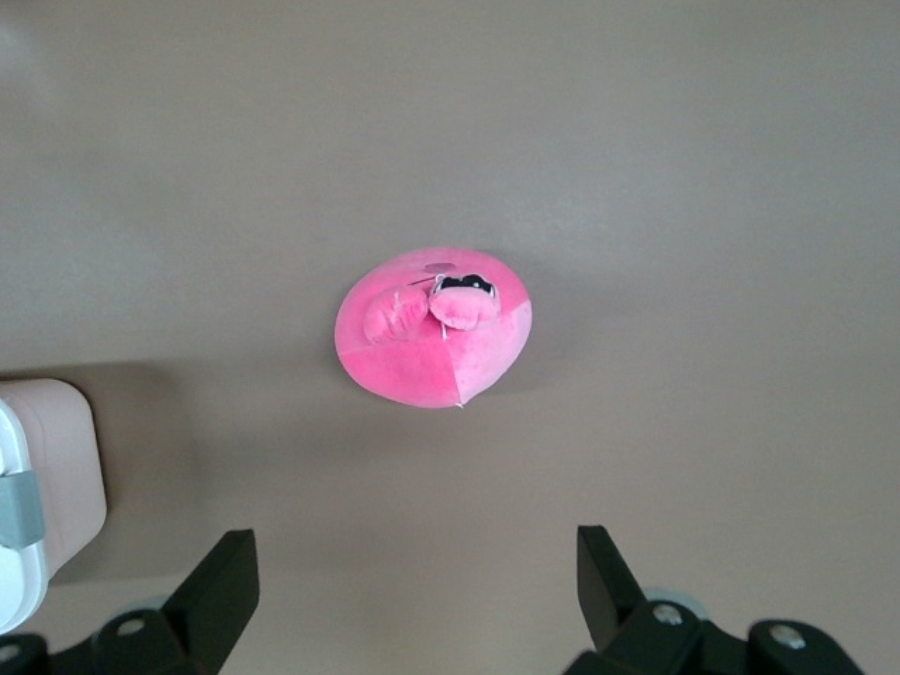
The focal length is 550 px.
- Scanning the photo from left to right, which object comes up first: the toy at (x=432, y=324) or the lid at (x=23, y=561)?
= the lid
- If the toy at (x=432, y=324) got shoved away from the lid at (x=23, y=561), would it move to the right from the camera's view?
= yes
